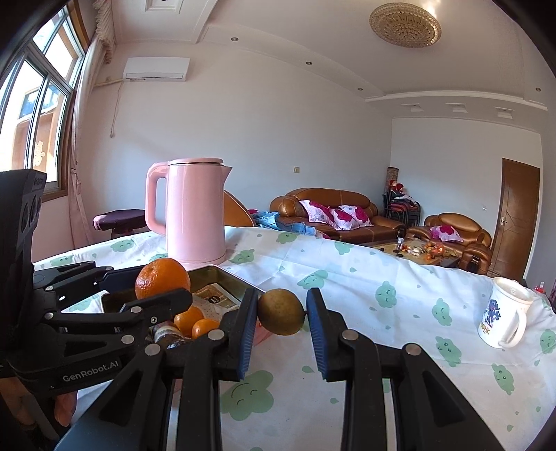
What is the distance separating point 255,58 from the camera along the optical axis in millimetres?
2143

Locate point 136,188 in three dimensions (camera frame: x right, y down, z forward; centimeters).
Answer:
(-160.6, -56.1, 194.4)

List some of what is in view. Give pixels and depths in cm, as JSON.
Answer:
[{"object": "brownish-green fruit", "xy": [281, 312], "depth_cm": 10.8}]

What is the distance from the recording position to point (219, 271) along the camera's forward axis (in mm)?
334

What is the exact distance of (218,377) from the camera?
0.063 meters

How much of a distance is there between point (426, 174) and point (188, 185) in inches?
176.46

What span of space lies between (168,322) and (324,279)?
0.946 feet

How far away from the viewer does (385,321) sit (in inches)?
11.02

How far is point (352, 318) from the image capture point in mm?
295

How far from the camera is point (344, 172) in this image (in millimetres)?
3441

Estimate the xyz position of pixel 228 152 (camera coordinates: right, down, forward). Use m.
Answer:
(-0.641, -1.055, 2.406)

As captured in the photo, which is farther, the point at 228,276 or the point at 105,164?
the point at 105,164

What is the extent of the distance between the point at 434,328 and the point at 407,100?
165.04 inches

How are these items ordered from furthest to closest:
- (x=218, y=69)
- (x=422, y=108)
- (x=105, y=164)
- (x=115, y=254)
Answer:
1. (x=422, y=108)
2. (x=218, y=69)
3. (x=105, y=164)
4. (x=115, y=254)

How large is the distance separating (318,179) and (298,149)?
0.585 m

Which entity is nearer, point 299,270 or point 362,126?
point 299,270

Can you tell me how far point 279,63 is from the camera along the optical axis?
2.325 m

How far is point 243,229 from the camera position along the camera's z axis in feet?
1.792
